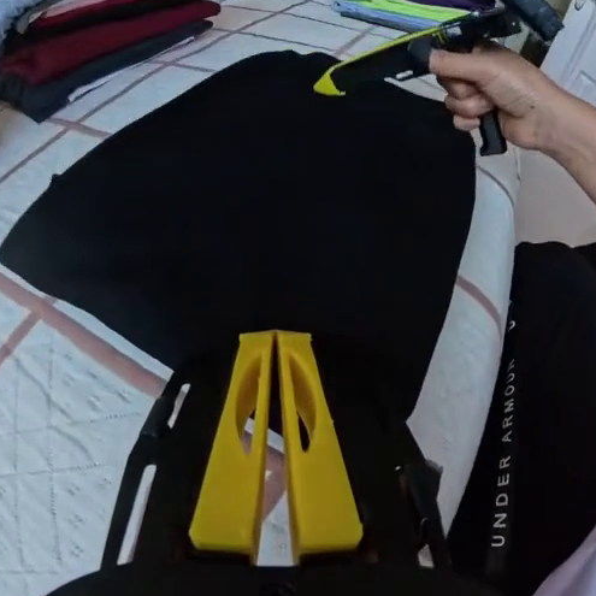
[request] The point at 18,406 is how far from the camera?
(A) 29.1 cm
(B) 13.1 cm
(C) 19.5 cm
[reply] C
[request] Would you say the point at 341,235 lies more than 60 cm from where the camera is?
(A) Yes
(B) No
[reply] B
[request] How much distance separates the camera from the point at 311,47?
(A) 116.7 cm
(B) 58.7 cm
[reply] B
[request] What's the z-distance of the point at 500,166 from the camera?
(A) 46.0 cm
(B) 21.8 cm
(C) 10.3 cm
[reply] A
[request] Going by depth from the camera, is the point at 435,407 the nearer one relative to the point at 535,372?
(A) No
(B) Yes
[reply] B
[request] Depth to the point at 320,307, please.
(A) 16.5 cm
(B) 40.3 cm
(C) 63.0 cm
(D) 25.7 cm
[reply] D
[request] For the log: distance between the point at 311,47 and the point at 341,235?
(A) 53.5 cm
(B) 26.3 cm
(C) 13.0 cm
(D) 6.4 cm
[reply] A
